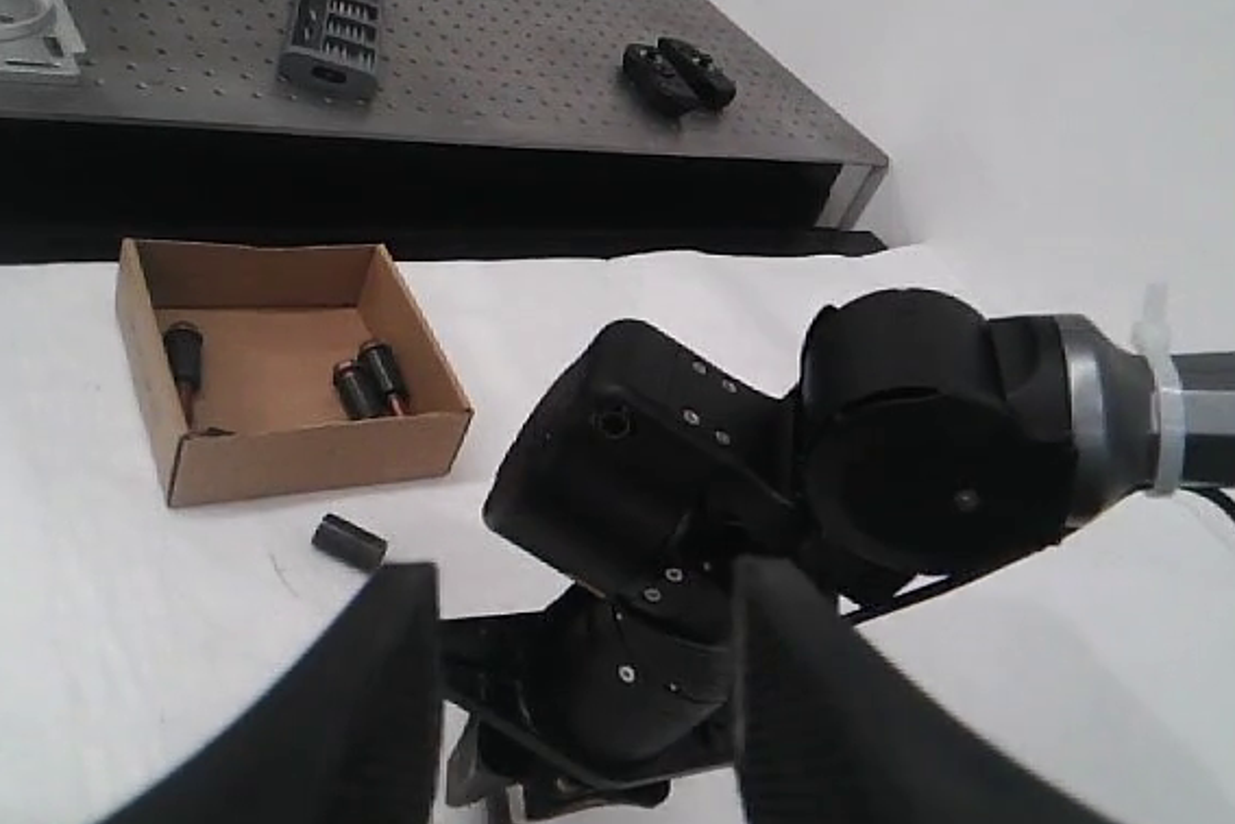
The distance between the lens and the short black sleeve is 20.6 in.
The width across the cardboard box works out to 6.2 in.
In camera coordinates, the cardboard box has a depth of 20.9 in.
